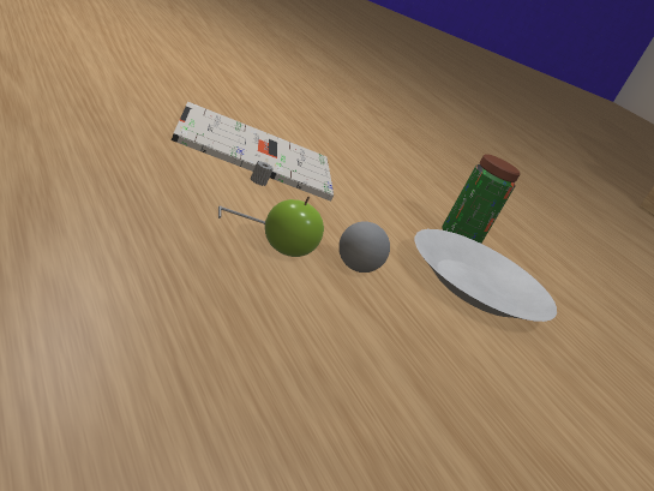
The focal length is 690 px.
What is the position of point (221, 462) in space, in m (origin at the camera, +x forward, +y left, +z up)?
(0.440, 0.067, -0.138)

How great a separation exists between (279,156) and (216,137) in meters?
0.093

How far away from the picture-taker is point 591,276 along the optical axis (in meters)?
1.137

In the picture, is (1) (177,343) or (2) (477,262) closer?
(1) (177,343)

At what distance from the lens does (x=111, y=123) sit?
84.6 cm

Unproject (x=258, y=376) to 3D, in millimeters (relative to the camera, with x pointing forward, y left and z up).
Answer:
(534, 53, -101)

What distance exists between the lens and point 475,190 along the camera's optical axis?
0.963 m

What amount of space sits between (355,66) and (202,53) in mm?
703

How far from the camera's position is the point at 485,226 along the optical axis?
980 millimetres

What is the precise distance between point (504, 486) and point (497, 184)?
49.6 cm

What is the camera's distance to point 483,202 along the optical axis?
3.155ft

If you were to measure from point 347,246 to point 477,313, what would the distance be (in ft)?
0.605

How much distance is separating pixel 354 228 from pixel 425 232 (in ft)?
0.613

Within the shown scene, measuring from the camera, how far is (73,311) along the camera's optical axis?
19.97 inches

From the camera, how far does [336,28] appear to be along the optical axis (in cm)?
249.1

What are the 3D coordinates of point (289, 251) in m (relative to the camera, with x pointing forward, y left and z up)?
(0.712, 0.038, -0.006)

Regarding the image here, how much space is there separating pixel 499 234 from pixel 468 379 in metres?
0.502

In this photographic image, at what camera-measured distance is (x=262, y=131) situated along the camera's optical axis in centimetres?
103.7

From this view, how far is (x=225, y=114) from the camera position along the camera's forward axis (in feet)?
3.497
